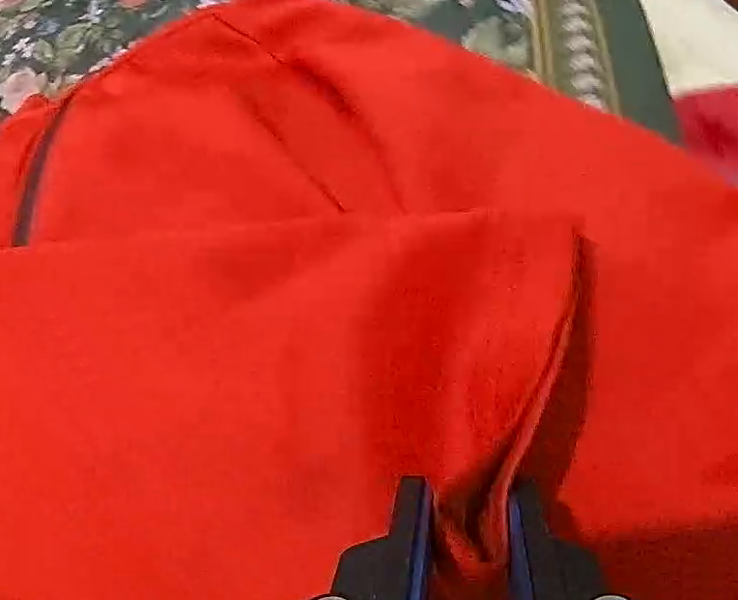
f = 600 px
Which lies at the greater depth: the spot at pixel [347, 54] or the spot at pixel [127, 351]?
The spot at pixel [347, 54]
Tell me how far into the scene the spot at pixel [27, 328] sits, measured from the camera. Give it in millimetres. Roughly is fine.
192 millimetres
how far away is the spot at pixel [648, 248] from the camera in this shot
Give it in millimetres. Roughly is fine.
152 millimetres
Does the gap between the lens and the spot at pixel [28, 453] exceed 100 millimetres? Write 1 for yes and 0 for no.
1
Depth estimate for the spot at pixel [419, 24], please. Give it in millimetres. Roughly is fine.
316 millimetres
how far apart the spot at pixel [648, 248] and the spot at pixel [127, 351]
Give it in millimetres. Roughly is fine.
156 millimetres
